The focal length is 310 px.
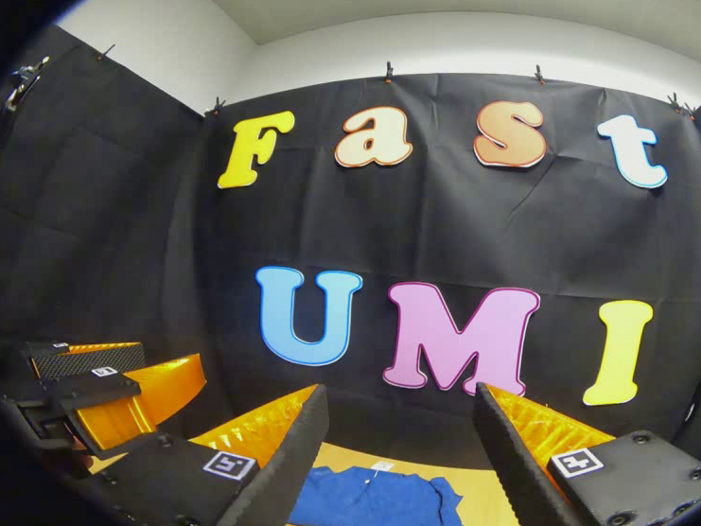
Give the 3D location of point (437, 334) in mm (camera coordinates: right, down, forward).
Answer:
(195, 187, 653)

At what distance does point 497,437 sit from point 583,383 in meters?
0.665

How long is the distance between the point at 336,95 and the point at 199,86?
2.525 feet

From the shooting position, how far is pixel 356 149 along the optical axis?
2.837 feet

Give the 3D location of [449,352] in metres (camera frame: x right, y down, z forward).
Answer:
(0.220, 0.233, 0.634)

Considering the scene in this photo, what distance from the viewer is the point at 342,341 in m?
0.754

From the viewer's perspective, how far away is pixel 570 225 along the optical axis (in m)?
0.582

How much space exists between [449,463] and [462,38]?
1790 millimetres

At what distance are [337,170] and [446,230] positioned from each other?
39.6cm

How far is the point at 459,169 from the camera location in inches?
28.50

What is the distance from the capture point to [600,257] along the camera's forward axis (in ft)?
1.759

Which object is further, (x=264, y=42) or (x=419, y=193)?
(x=264, y=42)

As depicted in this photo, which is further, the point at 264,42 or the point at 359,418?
the point at 264,42

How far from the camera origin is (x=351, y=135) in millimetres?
887

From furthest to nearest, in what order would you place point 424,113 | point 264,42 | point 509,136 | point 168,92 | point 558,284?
point 264,42
point 168,92
point 424,113
point 509,136
point 558,284

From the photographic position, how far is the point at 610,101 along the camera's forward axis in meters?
0.583

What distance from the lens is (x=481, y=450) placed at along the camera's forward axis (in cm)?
58.3

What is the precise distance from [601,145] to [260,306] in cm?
114.1

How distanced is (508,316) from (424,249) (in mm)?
270

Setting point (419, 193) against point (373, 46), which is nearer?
point (419, 193)

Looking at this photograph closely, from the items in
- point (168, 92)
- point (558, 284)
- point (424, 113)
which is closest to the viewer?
point (558, 284)

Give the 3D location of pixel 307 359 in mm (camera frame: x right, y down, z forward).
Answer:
(-122, 295, 784)

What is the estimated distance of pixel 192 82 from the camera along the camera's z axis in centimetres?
108.0
